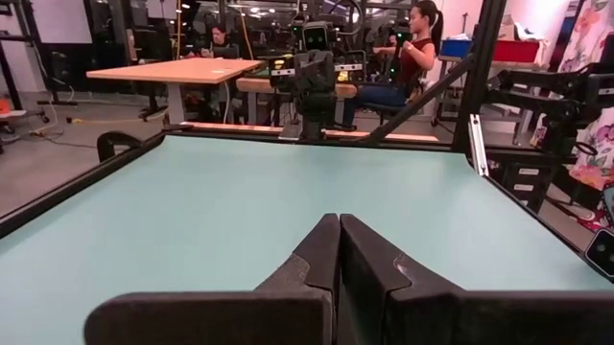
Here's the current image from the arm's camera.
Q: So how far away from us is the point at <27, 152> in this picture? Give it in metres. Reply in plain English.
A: The point at <27, 152> sits 2.606 meters from the camera.
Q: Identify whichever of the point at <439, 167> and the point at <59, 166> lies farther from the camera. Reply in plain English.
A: Measured from the camera, the farther of the point at <439, 167> and the point at <59, 166> is the point at <59, 166>.
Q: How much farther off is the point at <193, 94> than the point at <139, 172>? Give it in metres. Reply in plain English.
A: The additional distance from the camera to the point at <193, 94>, beyond the point at <139, 172>, is 1.299 meters.
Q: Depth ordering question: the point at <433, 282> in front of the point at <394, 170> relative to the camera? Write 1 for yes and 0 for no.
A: 1
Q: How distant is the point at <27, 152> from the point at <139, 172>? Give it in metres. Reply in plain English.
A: Straight-line distance, the point at <139, 172> to the point at <27, 152>: 2.868 meters.
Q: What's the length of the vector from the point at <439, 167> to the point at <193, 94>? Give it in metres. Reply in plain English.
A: The estimated distance from the point at <193, 94> to the point at <439, 167> is 1.643 meters.
